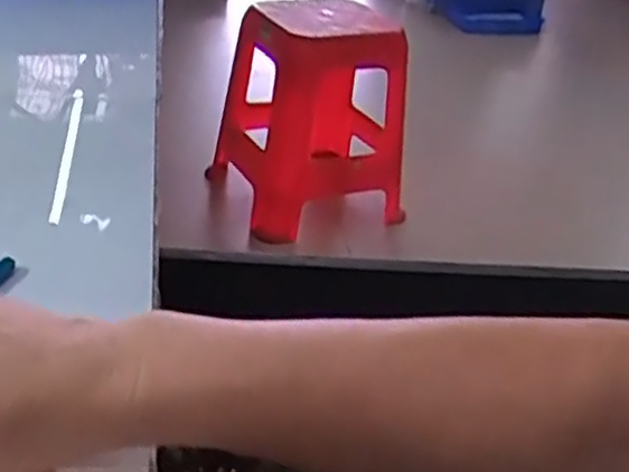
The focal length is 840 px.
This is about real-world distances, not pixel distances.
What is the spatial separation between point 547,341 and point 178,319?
13.8 centimetres

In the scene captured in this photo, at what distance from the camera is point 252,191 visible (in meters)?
2.089

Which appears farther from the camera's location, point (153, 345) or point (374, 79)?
point (374, 79)

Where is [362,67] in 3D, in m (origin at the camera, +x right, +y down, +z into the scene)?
(0.102, -0.368, 1.850)

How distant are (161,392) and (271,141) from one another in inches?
69.66

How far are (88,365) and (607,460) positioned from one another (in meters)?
0.195

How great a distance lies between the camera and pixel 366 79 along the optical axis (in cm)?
189.1

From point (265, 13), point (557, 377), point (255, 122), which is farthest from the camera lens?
point (255, 122)

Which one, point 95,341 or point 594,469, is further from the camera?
point 594,469

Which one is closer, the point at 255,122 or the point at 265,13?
the point at 265,13

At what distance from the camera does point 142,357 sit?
29.4 cm

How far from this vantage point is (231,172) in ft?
6.899

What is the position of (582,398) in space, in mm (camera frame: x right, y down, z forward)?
(95, 58, 309)

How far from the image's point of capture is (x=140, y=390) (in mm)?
287

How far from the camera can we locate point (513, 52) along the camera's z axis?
2.362m

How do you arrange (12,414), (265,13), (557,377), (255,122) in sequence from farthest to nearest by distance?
(255,122) → (265,13) → (557,377) → (12,414)

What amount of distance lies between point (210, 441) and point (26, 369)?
7.2 centimetres

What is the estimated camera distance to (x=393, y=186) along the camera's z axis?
2.253 meters

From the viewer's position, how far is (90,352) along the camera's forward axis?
292mm

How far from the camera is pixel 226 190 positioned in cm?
212.6

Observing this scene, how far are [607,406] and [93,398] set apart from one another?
0.182 meters

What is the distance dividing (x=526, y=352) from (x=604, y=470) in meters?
0.056

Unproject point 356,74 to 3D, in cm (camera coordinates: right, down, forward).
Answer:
(9.1, -35.6, 186.6)
